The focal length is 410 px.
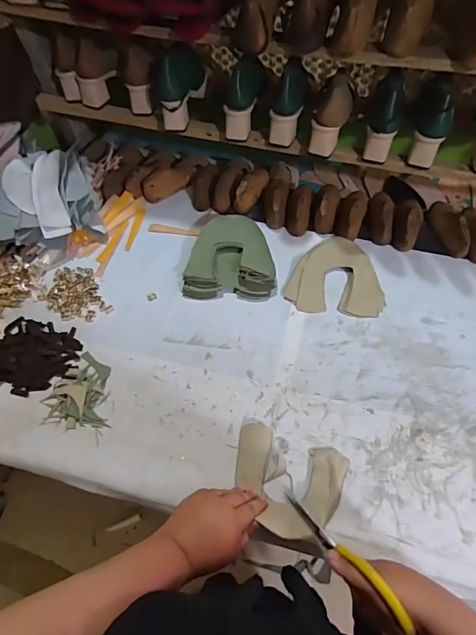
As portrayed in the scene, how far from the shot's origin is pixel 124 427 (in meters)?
0.656

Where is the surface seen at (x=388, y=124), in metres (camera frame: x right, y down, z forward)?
(0.269, -0.344, 0.739)

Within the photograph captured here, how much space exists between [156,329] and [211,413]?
0.191 m

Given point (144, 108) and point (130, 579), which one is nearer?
point (130, 579)

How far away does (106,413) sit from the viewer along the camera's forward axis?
669mm

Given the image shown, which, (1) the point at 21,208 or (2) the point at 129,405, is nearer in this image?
(2) the point at 129,405

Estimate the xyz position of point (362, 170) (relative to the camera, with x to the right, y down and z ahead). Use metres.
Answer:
(0.340, -0.401, 1.133)

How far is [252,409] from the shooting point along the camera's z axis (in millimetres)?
663

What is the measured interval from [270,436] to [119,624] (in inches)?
15.02

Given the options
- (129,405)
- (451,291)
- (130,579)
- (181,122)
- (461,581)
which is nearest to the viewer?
(130,579)

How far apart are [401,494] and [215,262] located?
0.501 metres

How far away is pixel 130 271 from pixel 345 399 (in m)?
0.477

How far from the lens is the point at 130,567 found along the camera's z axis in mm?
432

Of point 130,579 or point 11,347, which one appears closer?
point 130,579

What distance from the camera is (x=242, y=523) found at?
1.664 feet

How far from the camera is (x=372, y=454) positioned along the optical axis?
61.5cm

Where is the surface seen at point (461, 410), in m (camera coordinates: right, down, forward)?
(0.349, 0.145, 0.645)

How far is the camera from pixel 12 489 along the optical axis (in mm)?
1356

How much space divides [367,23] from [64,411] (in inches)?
30.54

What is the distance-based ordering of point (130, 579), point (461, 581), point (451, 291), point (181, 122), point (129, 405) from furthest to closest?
point (181, 122)
point (451, 291)
point (129, 405)
point (461, 581)
point (130, 579)

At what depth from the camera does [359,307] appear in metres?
0.755

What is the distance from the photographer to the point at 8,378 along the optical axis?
2.317ft

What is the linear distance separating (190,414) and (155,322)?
0.192 meters
